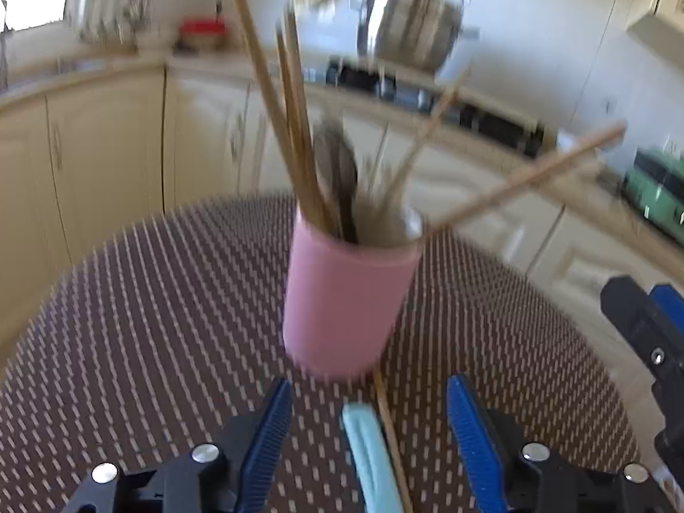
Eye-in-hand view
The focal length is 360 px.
[INFO] 3D dist the pink cup at pixel (347,294) to the green appliance at pixel (663,186): 85.3 cm
[INFO] width of the pink cup at pixel (347,294) in scene: 7.4 cm
[INFO] depth at the green appliance at pixel (663,186): 60.3 cm
